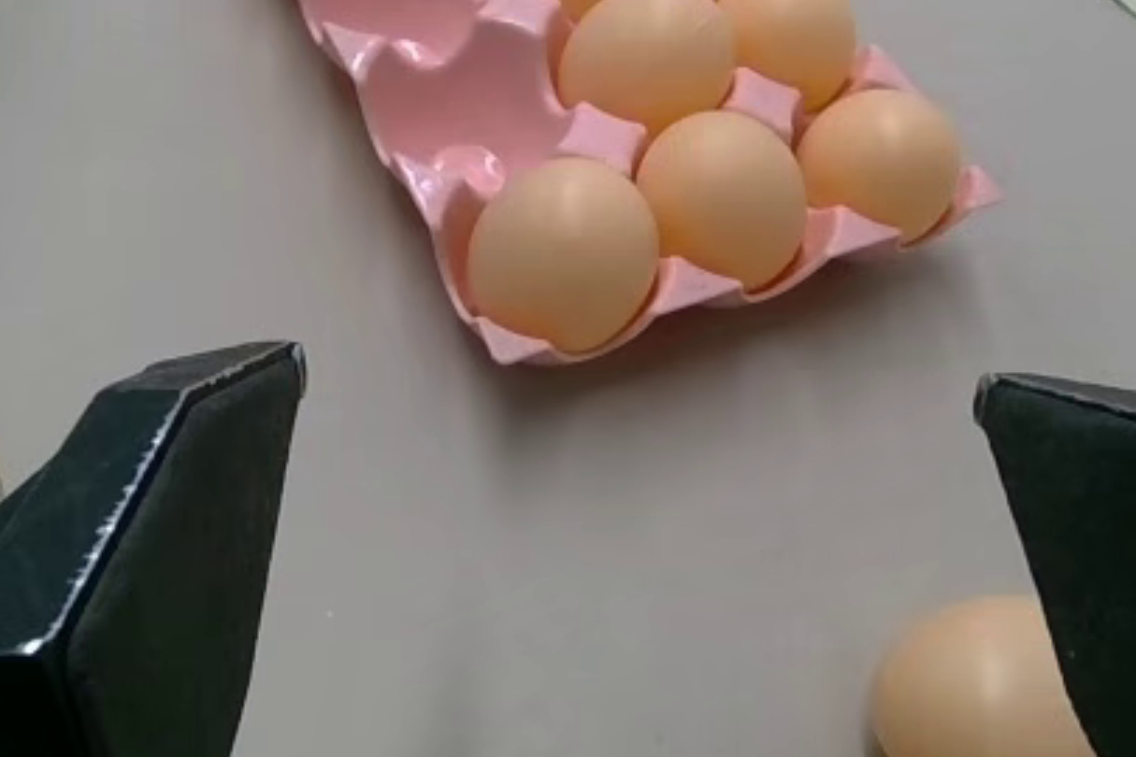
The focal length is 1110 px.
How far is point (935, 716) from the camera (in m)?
0.188
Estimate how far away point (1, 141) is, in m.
0.281
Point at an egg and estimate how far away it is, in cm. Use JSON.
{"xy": [565, 239], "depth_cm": 22.4}
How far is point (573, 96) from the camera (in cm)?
26.7
